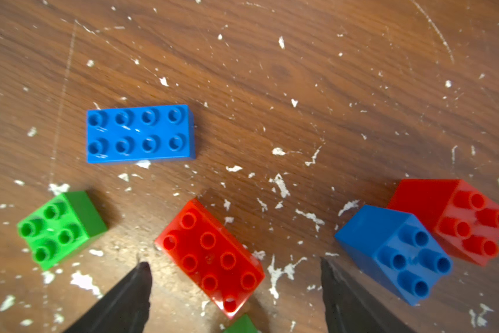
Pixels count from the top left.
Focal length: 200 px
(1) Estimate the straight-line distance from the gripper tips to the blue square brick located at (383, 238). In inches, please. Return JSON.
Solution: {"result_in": 3.3}
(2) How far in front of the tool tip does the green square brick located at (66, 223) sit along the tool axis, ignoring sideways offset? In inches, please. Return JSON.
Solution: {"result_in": 1.1}
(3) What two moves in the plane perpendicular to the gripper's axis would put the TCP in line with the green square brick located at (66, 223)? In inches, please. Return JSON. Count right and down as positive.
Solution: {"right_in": -3.9, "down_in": -0.2}
